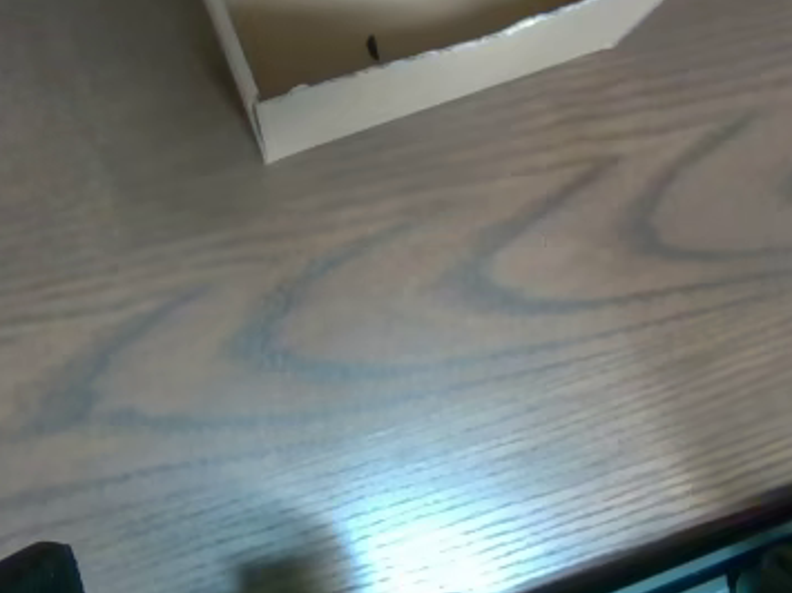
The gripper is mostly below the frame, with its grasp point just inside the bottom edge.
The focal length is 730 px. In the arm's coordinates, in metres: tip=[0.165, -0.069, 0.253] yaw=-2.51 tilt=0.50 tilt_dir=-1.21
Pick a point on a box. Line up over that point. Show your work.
Box: pixel (382, 18)
Spot straight below the gripper: (327, 412)
Gap right in the image ≈ 0.024 m
Gap up in the image ≈ 0.197 m
Image right, in the arm's axes = (cos(yaw), sin(yaw)) = (cos(-2.51), sin(-2.51)) = (-0.807, -0.590)
Image up, in the arm's axes = (-sin(yaw), cos(yaw)) = (0.590, -0.807)
Move = gap right · image right + gap up · image up = 0.024 · (-0.807, -0.590) + 0.197 · (0.590, -0.807) = (0.097, -0.173) m
Goal = tip + move = (0.165, -0.069) + (0.097, -0.173) = (0.262, -0.242) m
Distance to move = √(0.097² + (-0.173)²) = 0.198 m
Lined up already (within 0.02 m)? 0.198 ≥ 0.02, so no
